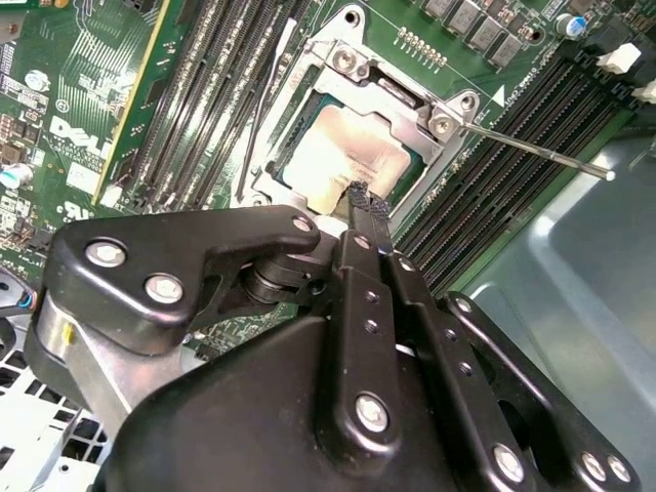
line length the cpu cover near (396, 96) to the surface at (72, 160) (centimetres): 14.0
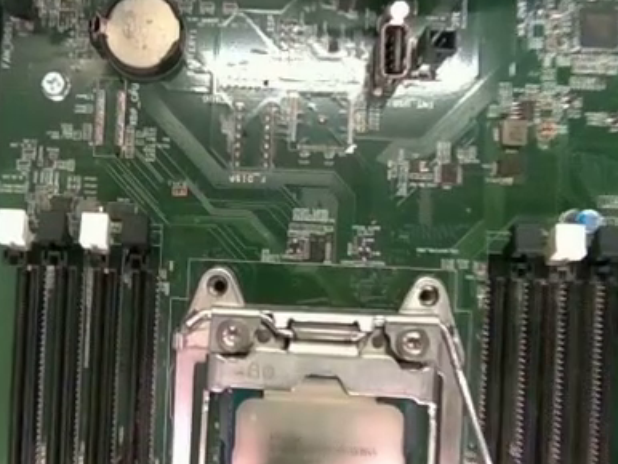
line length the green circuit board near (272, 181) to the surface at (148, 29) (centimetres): 5.1
